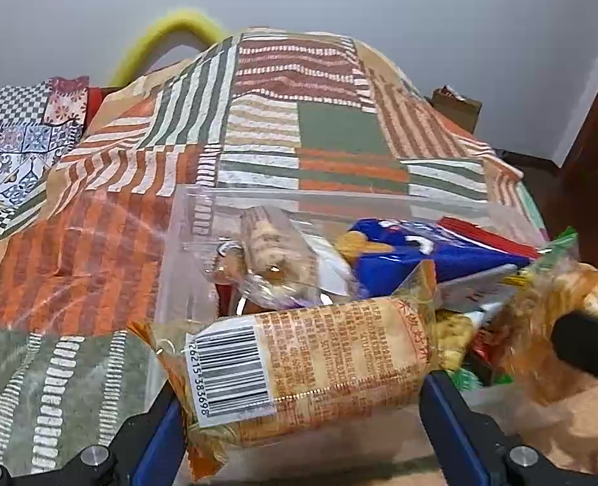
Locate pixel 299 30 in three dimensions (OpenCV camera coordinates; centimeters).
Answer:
(-0.3, -83.0, 137.1)

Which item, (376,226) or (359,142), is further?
(359,142)

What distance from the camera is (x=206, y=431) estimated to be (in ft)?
0.29

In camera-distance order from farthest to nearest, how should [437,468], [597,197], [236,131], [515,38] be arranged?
[597,197] > [515,38] > [236,131] > [437,468]

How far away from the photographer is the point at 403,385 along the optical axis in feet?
0.34

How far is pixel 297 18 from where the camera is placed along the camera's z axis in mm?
1337

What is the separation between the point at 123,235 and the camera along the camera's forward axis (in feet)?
1.00

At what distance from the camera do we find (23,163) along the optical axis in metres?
0.69

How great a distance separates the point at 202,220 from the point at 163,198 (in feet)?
0.37

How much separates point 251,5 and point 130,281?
4.483ft

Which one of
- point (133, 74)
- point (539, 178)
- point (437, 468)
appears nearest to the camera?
point (437, 468)

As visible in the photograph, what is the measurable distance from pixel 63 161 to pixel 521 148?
2258mm

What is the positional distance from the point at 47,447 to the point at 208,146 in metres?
0.33

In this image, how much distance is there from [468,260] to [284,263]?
0.291 feet

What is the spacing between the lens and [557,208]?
72.99 inches

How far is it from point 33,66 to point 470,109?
1.72 meters

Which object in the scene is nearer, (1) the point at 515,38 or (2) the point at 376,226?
(2) the point at 376,226

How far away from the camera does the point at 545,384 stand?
120mm

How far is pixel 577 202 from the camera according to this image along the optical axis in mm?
1830

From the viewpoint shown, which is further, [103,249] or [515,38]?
[515,38]

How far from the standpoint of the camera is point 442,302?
18.4 cm

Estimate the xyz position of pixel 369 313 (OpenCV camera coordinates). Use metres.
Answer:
(0.020, 0.020, 0.111)

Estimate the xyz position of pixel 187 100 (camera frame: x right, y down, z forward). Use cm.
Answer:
(-14.8, -19.1, 48.5)
